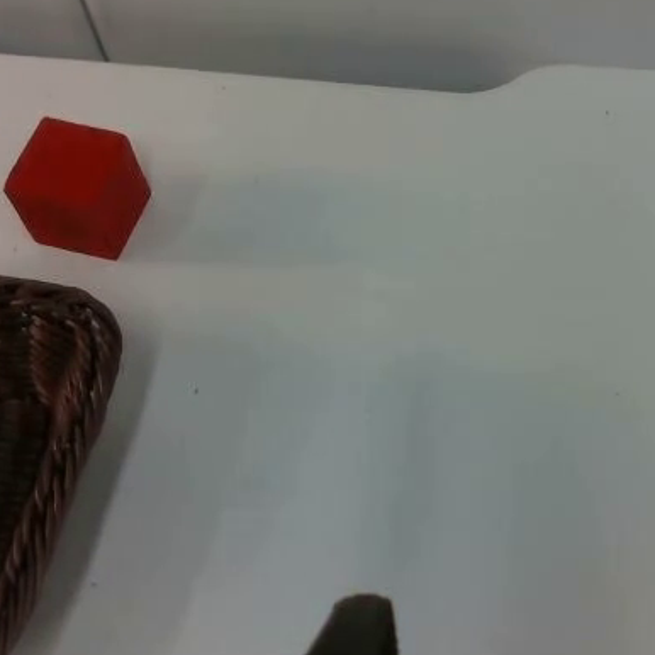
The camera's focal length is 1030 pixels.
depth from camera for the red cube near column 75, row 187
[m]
0.529 m
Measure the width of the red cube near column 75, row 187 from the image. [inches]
2.8 in
